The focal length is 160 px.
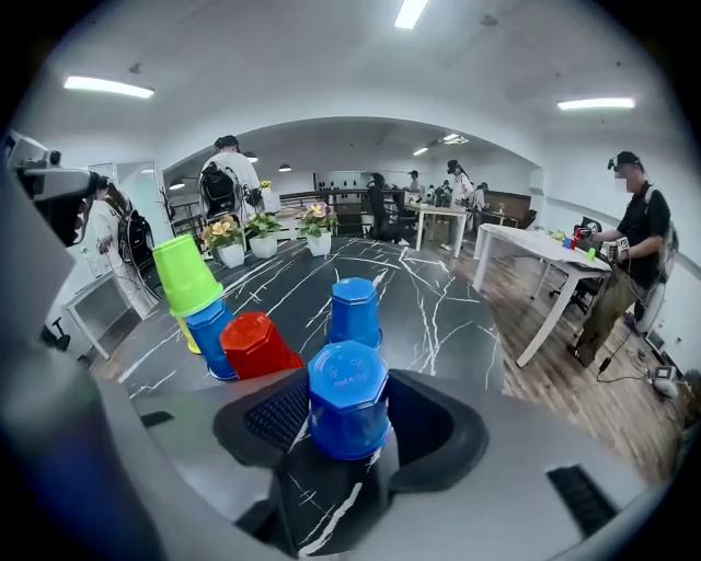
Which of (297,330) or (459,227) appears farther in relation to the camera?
(459,227)

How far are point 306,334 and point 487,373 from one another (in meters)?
0.24

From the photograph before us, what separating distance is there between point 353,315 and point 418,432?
11.3 centimetres

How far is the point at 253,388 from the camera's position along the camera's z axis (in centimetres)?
6.9

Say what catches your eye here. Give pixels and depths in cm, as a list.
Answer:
- upturned blue cup (348, 412): 8.7 cm
- red cup (255, 344): 11.3 cm

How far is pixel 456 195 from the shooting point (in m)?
2.22

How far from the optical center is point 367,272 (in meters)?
0.38

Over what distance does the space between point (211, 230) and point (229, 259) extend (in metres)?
0.10

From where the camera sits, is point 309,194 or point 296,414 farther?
point 309,194

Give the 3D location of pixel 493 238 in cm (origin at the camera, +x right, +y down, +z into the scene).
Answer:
(108.2, -37.4, 99.4)

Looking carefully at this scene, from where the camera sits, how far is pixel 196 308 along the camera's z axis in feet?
0.46

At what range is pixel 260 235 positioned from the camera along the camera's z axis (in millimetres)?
455

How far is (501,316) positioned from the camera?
1214 mm

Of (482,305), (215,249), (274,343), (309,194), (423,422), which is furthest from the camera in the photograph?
(309,194)

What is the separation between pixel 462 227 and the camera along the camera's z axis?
212.3 centimetres

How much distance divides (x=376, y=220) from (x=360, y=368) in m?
2.15

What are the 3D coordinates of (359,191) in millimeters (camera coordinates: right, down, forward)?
(154, -1506, 2366)

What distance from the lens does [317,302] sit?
28.7 centimetres
